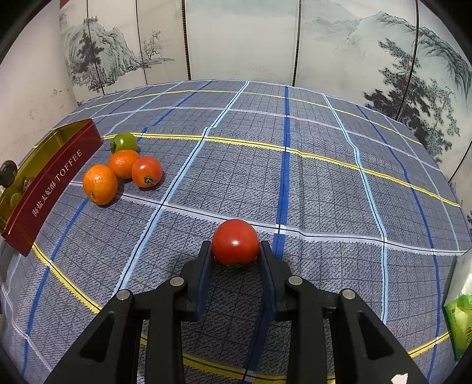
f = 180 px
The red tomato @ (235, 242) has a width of 3 cm.
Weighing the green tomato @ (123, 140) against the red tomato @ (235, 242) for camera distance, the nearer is the red tomato.
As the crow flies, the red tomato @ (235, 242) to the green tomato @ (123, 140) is 18 cm.
